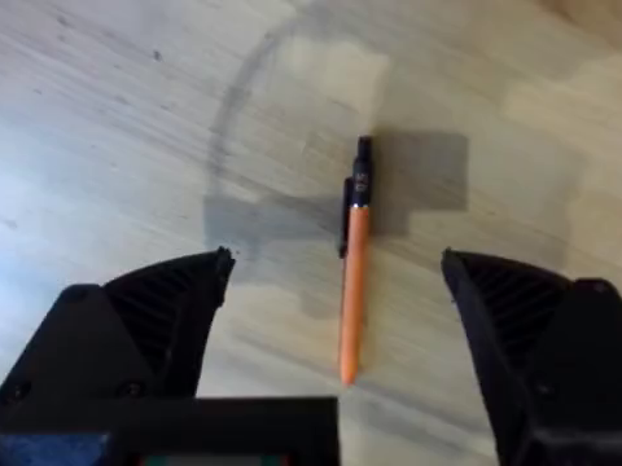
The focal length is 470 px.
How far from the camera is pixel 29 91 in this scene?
23.7 cm

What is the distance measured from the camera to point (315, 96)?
0.230m

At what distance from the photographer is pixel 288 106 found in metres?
0.232

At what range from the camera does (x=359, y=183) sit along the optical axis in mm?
231

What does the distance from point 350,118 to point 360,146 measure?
16mm

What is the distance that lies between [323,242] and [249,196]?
4.6 centimetres

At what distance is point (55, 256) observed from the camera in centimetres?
27.3

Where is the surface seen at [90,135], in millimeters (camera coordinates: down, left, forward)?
(-49, 111, 243)

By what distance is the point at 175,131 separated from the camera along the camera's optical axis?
239mm

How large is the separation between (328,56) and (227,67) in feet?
0.159

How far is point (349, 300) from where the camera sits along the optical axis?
25.4 centimetres

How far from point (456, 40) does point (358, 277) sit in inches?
4.93

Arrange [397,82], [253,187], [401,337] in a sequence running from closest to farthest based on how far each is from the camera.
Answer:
[397,82]
[253,187]
[401,337]

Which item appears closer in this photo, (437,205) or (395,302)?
(437,205)

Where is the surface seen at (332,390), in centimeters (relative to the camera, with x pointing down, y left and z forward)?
(9.5, -1.3, 28.8)

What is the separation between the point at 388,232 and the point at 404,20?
0.105 m

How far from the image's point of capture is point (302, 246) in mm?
257

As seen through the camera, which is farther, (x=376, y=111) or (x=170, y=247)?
(x=170, y=247)

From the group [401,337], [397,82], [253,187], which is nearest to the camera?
[397,82]

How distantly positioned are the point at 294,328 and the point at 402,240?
8.1 centimetres

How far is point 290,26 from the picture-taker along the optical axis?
0.220 metres

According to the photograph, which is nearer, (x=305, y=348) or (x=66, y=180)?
(x=66, y=180)

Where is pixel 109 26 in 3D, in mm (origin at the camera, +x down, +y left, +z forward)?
(-96, 94, 224)
